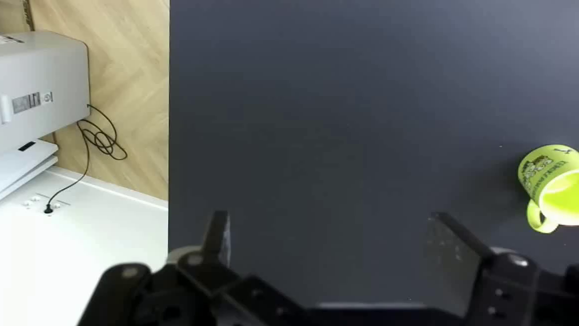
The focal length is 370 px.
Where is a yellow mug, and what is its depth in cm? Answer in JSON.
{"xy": [546, 182], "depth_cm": 51.3}
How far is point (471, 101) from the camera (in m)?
0.57
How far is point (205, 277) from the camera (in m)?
0.11
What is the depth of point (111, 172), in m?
1.94
